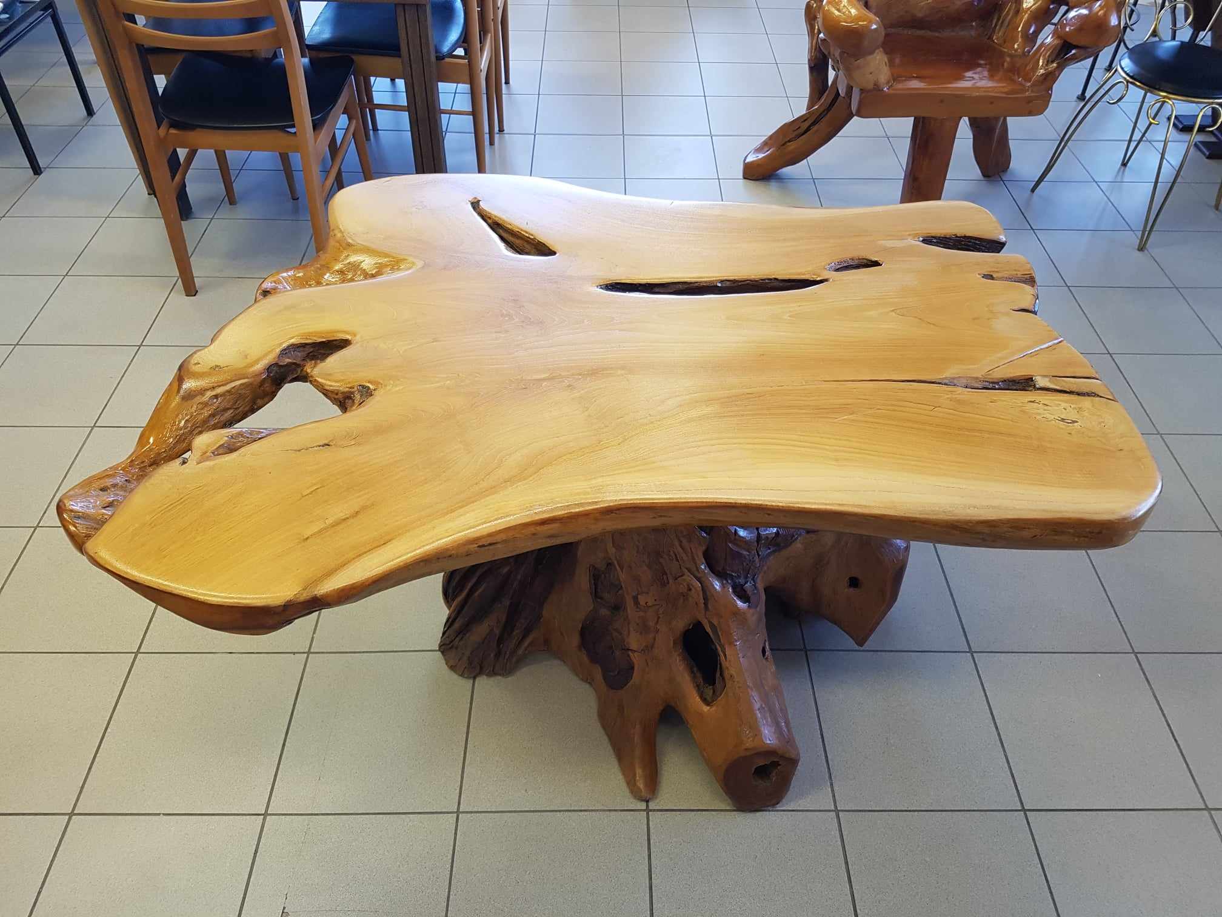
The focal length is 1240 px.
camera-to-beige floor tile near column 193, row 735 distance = 6.8 ft
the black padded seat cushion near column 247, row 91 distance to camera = 9.2 ft
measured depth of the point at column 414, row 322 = 5.8 ft
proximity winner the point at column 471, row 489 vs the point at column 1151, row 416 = The point at column 471, row 489
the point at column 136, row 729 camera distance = 6.8 ft
